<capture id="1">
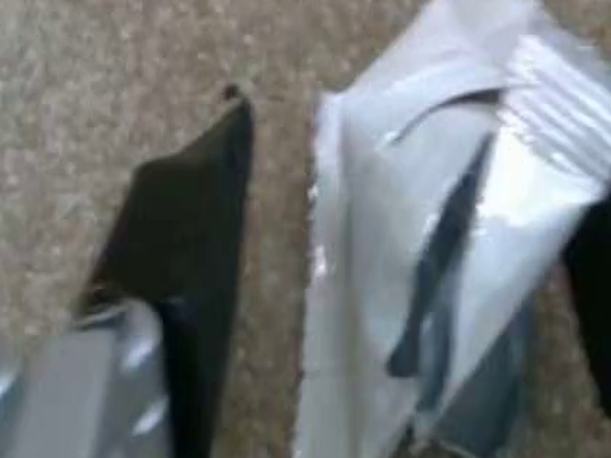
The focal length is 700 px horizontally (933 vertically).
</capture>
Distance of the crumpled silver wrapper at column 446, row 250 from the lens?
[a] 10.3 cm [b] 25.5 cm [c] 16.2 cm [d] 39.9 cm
a
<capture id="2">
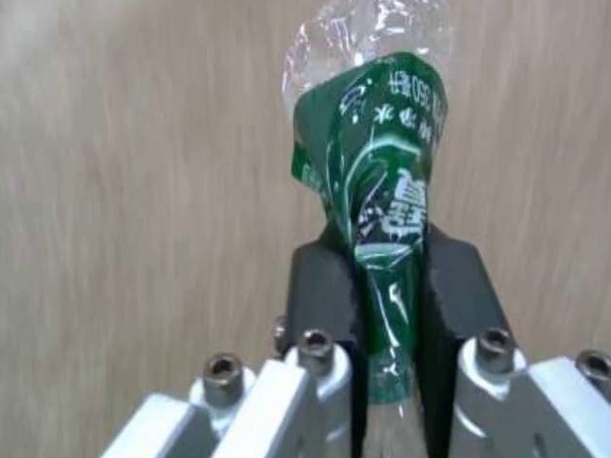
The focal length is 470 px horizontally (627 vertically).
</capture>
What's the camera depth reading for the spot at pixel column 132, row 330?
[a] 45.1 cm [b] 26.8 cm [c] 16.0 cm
b
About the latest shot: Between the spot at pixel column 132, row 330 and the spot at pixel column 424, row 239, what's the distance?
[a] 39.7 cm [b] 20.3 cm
b
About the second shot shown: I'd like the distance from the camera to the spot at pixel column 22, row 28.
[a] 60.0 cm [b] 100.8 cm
a
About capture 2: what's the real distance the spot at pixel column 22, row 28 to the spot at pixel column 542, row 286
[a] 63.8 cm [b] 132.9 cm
a
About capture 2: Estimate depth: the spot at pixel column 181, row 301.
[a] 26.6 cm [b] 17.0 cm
a
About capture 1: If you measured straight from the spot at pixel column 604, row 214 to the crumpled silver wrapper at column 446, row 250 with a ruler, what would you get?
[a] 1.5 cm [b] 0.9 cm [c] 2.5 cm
c
